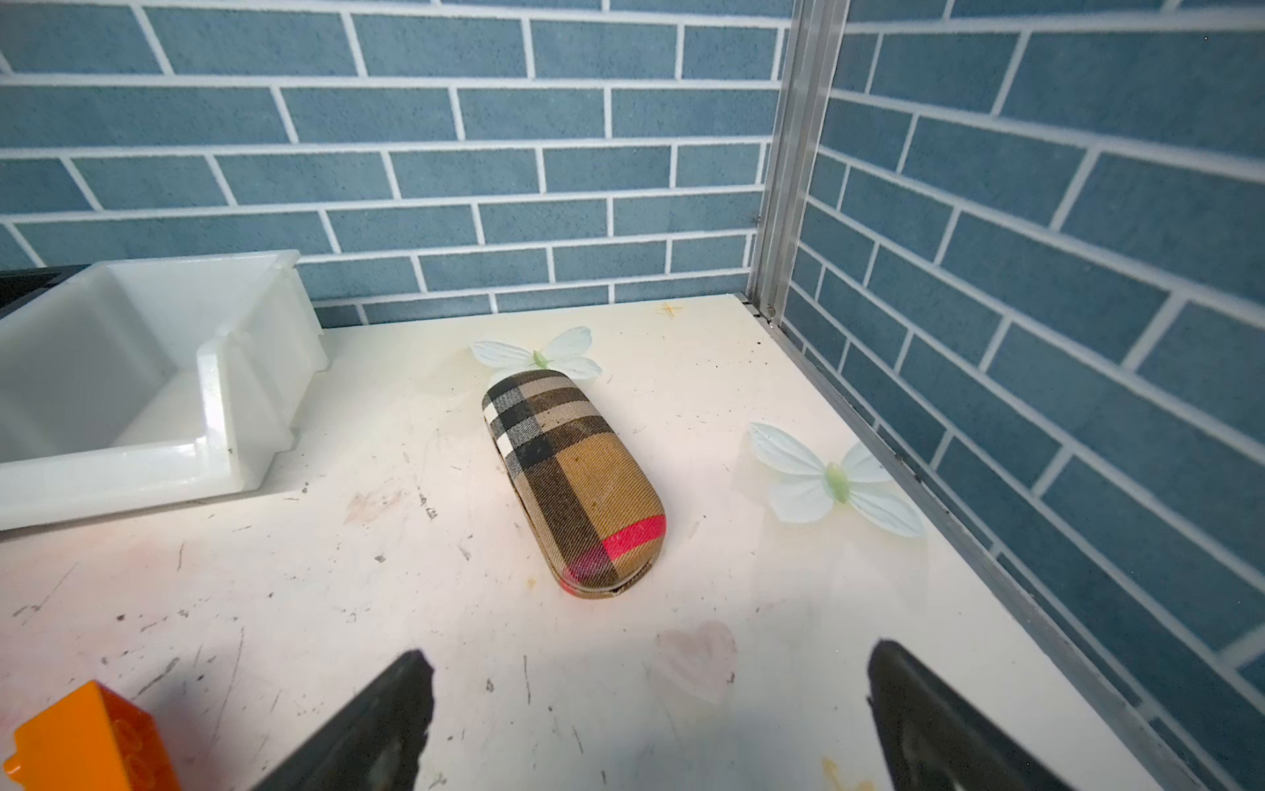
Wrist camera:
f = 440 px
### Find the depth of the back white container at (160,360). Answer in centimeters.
about 33.0 centimeters

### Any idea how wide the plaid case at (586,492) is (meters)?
about 0.061 meters

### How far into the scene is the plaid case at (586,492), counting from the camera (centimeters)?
about 22.6 centimeters

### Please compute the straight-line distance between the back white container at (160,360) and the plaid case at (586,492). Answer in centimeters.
about 35.4 centimeters

